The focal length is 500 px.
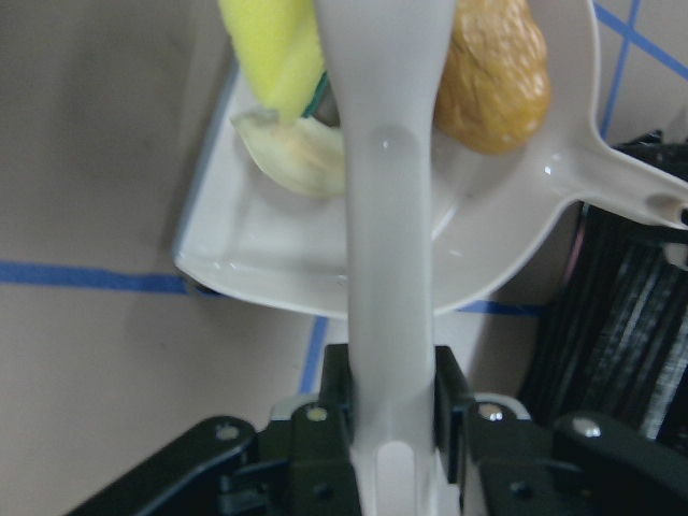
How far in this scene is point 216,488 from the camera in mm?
97

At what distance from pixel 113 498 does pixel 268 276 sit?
184 millimetres

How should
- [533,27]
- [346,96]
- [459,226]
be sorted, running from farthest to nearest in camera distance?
[459,226] → [533,27] → [346,96]

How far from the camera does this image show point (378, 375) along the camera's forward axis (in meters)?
0.135

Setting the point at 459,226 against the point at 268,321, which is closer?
the point at 268,321

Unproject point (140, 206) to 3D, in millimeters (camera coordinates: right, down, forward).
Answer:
(-98, -23, 232)

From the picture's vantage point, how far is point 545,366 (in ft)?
1.360

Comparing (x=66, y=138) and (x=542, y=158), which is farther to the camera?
(x=542, y=158)

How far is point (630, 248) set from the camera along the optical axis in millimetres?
377

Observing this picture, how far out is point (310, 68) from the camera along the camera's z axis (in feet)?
0.664

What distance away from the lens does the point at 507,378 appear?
0.412m

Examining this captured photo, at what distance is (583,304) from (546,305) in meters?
0.029

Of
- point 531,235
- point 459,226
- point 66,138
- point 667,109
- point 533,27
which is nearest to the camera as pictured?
point 66,138

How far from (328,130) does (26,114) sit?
4.98 inches

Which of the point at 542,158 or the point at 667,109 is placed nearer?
the point at 542,158

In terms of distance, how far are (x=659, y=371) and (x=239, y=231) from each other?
29.8 centimetres

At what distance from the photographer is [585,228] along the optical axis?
16.22 inches

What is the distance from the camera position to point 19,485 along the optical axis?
9.03 inches

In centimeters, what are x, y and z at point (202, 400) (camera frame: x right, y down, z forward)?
(-8.1, 7.7, 27.0)

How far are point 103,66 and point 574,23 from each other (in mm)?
226

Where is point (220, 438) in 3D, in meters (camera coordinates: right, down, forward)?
(-0.026, 0.036, 0.101)

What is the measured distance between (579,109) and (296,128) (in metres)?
0.150

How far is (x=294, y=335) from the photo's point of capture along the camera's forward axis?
29.2 cm
